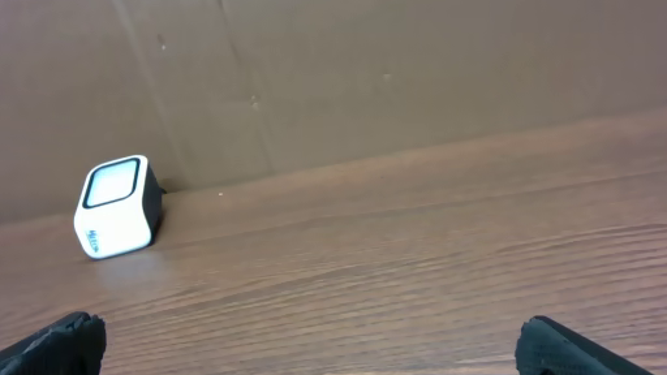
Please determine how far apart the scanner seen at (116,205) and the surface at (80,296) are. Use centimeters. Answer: 11.5 centimeters
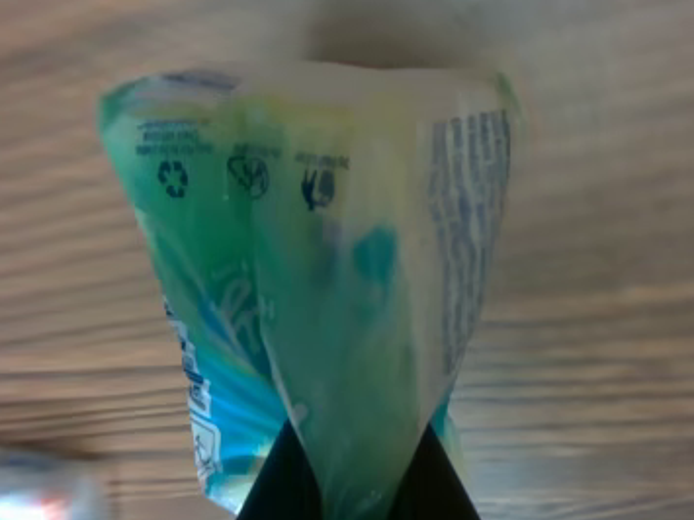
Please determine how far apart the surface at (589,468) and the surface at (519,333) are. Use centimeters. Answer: 5.3 centimeters
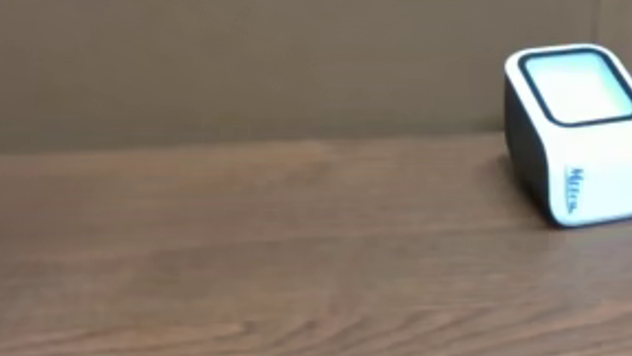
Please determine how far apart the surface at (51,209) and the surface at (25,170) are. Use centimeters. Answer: 9.0 centimeters
